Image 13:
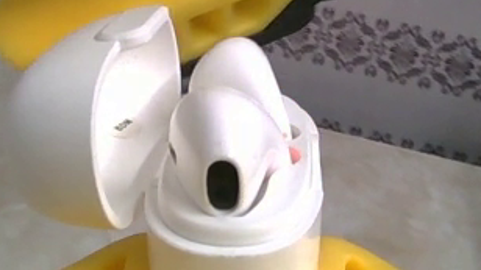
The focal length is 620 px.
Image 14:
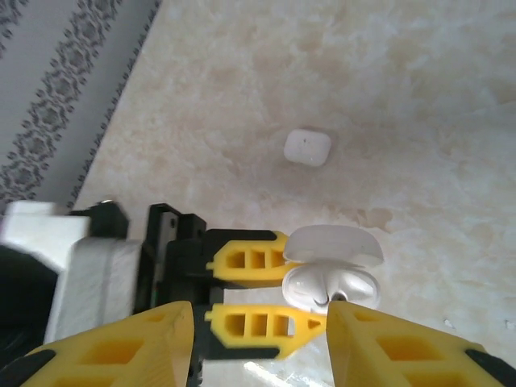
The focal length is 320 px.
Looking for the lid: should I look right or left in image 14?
Right.
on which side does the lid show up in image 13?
Left.
